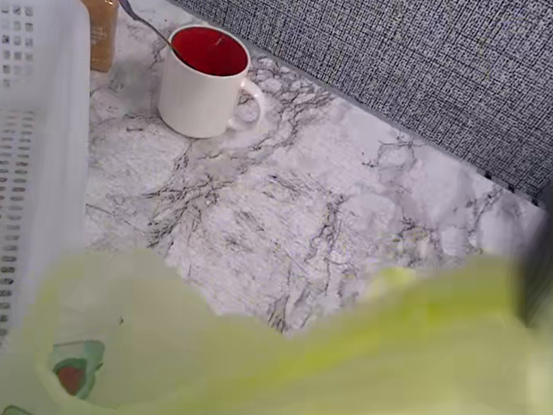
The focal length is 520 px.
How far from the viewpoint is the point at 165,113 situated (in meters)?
0.51

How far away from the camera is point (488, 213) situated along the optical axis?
24.04 inches

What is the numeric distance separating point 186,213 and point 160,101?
121mm

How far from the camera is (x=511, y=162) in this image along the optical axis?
0.71 m

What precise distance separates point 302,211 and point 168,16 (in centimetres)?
31.4

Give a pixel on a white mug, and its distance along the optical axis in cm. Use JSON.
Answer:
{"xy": [203, 88], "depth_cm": 47.5}

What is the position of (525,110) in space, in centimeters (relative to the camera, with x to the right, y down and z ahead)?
(29.0, -11.3, 66.4)

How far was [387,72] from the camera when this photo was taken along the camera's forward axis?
68.9 centimetres

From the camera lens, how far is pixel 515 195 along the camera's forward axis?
647mm

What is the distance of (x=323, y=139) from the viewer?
59.0 cm

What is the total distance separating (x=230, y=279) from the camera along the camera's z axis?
438mm

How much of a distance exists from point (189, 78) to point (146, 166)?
0.09m

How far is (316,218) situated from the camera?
1.683 ft

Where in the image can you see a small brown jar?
[100, 24]

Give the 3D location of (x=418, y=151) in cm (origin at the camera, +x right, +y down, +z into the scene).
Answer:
(15.9, -6.5, 63.5)
